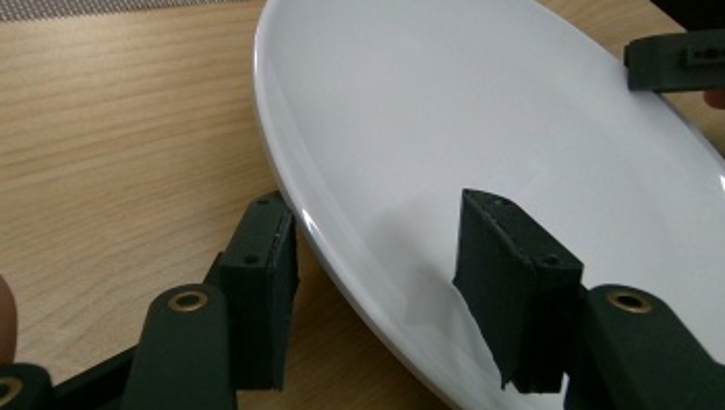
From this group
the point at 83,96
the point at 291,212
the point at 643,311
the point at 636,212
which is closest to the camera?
the point at 643,311

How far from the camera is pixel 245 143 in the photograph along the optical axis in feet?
0.49

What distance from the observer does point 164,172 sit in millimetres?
132

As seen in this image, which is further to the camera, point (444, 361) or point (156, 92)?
point (156, 92)

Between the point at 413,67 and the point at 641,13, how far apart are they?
12.95 inches

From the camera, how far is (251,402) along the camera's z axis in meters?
0.11

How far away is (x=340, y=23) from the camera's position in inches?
5.90

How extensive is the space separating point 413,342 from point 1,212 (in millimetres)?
106

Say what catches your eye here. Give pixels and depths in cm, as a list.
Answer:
- plate [481,108]: 18.6 cm

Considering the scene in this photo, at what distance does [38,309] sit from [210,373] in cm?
7.4

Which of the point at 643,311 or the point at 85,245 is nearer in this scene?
the point at 643,311

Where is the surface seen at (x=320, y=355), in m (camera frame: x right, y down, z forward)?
(-0.012, 0.040, 0.120)

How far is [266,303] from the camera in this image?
69 millimetres

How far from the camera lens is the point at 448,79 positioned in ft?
0.60

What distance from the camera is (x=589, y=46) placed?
21.2cm

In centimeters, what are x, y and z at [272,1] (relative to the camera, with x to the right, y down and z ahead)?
(-2.4, -5.4, 11.7)

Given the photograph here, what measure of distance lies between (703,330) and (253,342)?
0.492 feet

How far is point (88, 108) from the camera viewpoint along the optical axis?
0.437ft
